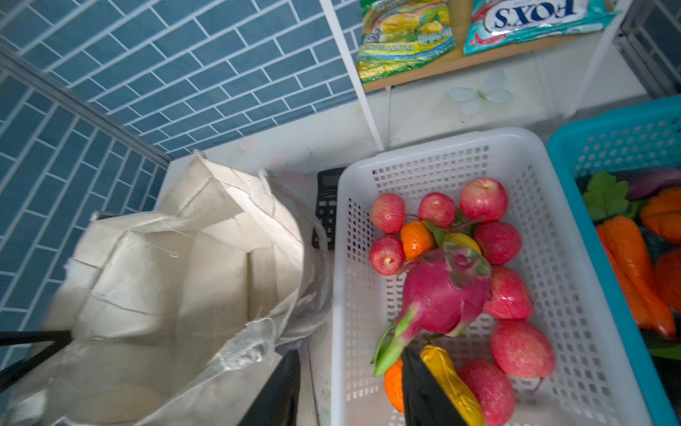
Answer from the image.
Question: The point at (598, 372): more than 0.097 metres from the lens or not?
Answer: yes

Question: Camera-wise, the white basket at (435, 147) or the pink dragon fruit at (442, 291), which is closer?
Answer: pink dragon fruit

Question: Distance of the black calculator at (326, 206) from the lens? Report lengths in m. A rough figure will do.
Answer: 0.47

